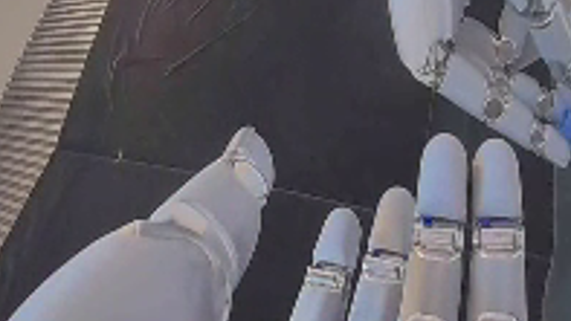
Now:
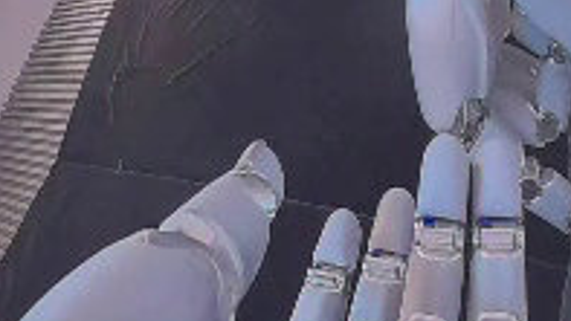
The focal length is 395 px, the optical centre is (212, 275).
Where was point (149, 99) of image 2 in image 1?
[147, 90]
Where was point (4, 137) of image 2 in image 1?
[2, 125]
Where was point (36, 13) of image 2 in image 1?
[34, 1]
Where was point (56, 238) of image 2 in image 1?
[55, 226]
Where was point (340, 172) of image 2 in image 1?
[336, 164]
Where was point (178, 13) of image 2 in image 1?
[176, 4]
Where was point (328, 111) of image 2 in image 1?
[325, 104]
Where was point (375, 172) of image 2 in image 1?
[370, 164]
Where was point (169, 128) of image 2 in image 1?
[168, 119]
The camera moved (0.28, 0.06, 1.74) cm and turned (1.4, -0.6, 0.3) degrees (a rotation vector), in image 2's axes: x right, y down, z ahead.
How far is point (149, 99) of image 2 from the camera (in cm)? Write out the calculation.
Match in image 1: (147, 90)
Lens distortion: too large to triangulate
Depth: about 103.0 cm
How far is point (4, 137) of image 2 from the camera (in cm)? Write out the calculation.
Match in image 1: (2, 125)
Lens distortion: too large to triangulate
Depth: about 134.7 cm
